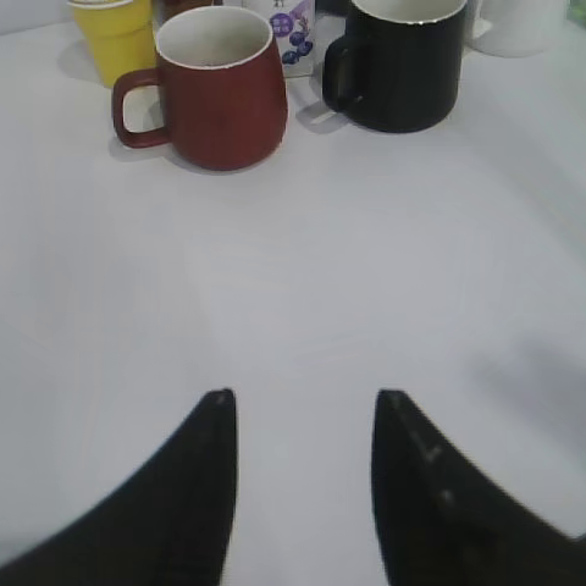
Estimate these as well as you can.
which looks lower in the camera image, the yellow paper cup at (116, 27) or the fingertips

The fingertips.

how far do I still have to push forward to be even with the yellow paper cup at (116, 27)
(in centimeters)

About 38.9 centimeters.

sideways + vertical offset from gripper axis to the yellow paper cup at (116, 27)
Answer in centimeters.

Left 13.5 centimeters, then up 8.5 centimeters.

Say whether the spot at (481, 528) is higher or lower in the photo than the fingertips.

Lower.

